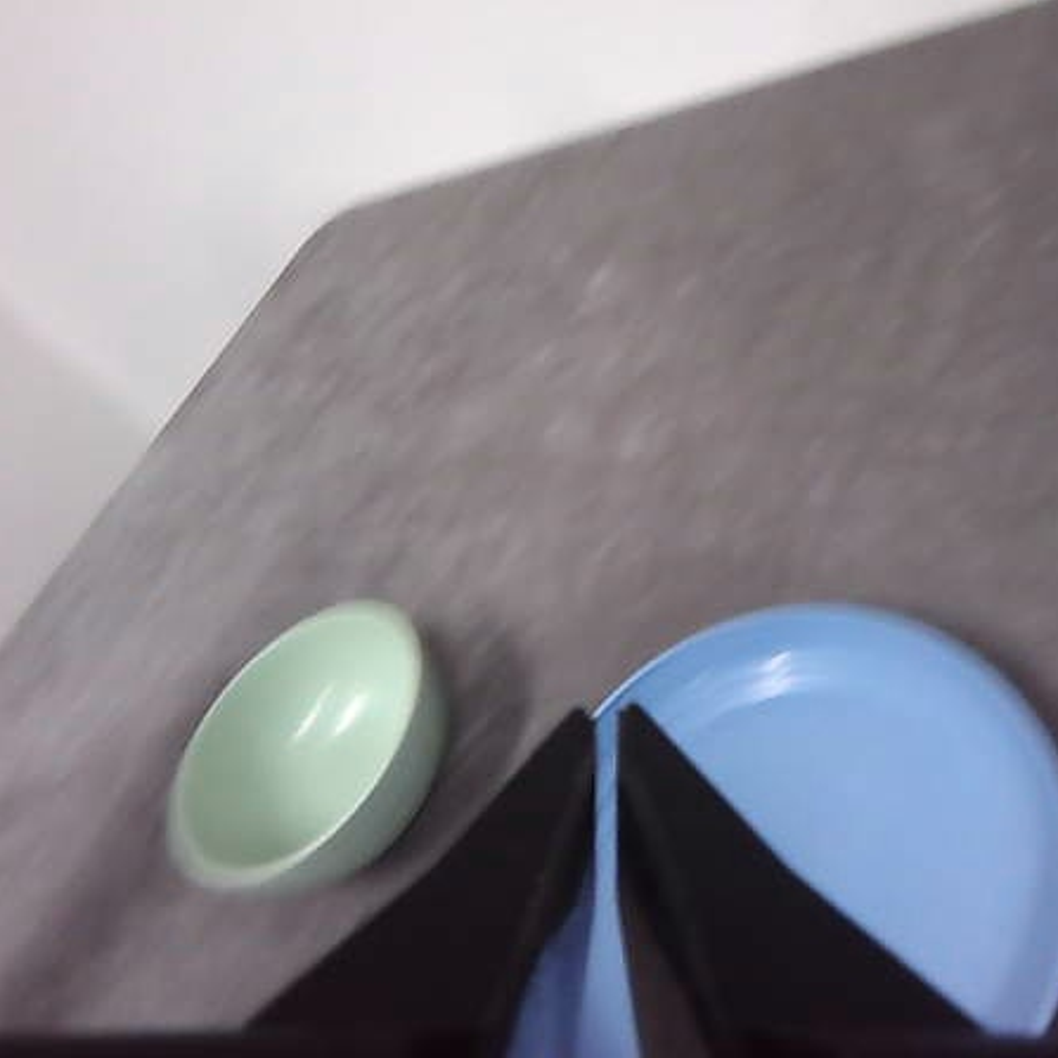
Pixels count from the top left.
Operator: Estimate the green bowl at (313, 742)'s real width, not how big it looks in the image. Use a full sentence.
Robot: The true width of the green bowl at (313, 742) is 13.5 cm.
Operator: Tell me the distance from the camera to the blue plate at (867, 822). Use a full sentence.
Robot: The depth at the blue plate at (867, 822) is 37.3 cm.
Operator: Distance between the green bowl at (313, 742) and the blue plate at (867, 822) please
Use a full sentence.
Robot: Measured in 3D, the distance from the green bowl at (313, 742) to the blue plate at (867, 822) is 29.0 cm.
